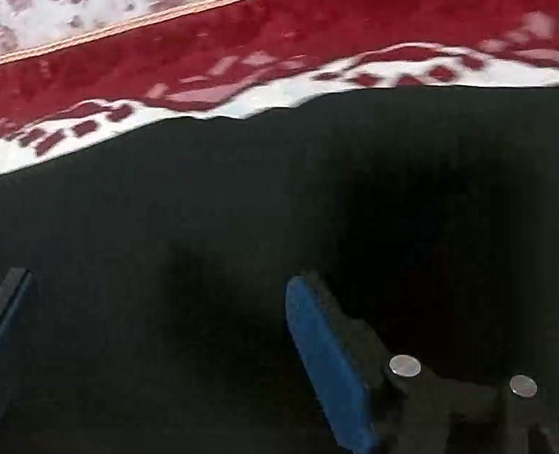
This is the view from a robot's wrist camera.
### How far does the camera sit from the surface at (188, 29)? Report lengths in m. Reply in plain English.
Close to 0.344 metres.

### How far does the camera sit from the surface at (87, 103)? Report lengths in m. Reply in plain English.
Close to 0.342 metres.

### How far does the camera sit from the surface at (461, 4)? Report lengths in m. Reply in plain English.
Close to 0.312 metres.

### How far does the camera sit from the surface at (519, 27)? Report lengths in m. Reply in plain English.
Close to 0.294 metres.

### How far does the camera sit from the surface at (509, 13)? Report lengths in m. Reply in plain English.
Close to 0.298 metres.

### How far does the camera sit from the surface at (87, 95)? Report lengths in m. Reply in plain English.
Close to 0.354 metres.

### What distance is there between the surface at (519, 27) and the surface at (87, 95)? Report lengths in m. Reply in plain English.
I get 0.383 metres.

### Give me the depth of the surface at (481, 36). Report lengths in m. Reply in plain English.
Estimated at 0.296 metres.

